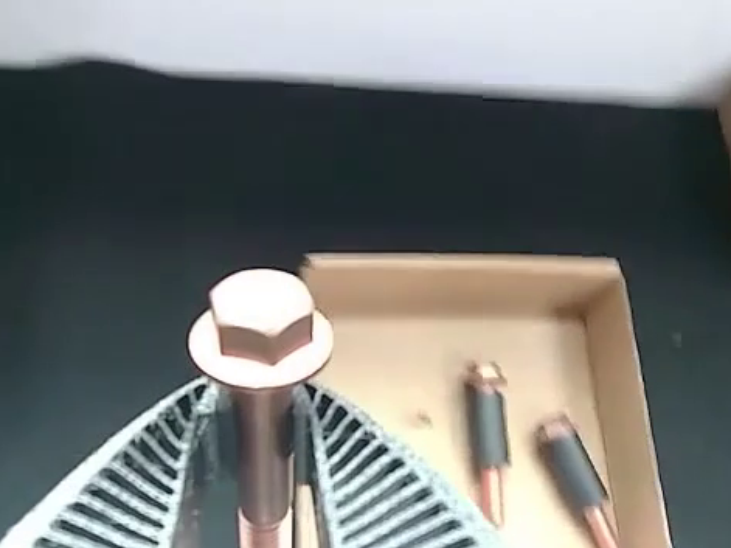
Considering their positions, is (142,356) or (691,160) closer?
(142,356)

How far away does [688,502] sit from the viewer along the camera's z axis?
1.260 ft

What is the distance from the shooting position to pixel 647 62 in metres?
0.479

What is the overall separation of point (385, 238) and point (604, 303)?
128mm

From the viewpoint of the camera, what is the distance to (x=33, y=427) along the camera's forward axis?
330 mm

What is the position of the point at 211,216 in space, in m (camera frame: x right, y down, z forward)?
(-0.089, -0.033, 0.403)

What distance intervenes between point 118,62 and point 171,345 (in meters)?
0.190

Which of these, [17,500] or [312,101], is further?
[312,101]

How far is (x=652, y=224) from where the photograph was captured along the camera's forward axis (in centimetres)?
46.5

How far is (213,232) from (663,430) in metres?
0.274

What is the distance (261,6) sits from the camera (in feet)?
1.352

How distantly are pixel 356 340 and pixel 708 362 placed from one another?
8.25 inches

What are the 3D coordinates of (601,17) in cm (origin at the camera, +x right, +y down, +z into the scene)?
(14.2, -15.5, 44.4)

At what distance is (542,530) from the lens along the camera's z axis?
1.195 feet

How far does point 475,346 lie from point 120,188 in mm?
221

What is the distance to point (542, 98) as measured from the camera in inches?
19.51

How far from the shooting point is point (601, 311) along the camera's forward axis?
0.406 meters

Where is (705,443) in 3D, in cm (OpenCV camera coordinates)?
(18.7, 9.4, 40.2)

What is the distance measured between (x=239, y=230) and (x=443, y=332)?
0.130 metres

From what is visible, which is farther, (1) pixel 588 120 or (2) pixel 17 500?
(1) pixel 588 120

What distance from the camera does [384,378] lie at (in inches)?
14.92
